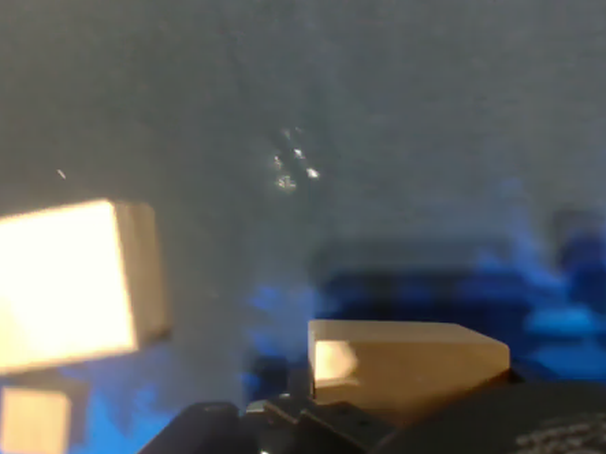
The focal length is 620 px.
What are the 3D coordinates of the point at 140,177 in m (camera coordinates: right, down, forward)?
(-0.079, -0.024, 0.299)

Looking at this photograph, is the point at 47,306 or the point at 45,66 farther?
the point at 45,66

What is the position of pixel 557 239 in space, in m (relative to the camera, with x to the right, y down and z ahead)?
(0.123, 0.006, 0.300)

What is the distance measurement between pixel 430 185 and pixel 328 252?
0.059m

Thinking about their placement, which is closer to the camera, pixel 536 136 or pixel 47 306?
pixel 47 306

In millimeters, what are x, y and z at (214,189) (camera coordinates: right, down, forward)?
(-43, -18, 299)

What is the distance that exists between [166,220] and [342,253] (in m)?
0.087

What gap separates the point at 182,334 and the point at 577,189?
204 mm

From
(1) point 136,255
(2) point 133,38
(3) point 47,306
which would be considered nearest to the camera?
(3) point 47,306

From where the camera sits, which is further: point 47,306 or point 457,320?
point 457,320

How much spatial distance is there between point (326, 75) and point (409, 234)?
0.283ft

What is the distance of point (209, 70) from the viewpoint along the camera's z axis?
297 mm

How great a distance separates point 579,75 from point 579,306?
111mm

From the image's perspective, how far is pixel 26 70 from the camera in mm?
297

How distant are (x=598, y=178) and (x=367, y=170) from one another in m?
0.111

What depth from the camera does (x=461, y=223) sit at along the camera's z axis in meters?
0.300

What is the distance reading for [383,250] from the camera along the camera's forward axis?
30.0cm

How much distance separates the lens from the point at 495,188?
0.981ft

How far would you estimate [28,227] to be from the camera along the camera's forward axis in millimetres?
241

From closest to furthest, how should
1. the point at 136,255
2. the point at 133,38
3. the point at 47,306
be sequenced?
the point at 47,306 → the point at 136,255 → the point at 133,38

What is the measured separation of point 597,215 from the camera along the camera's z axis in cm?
29.9

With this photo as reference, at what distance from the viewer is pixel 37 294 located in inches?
9.56

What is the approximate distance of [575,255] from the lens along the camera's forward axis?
11.81 inches
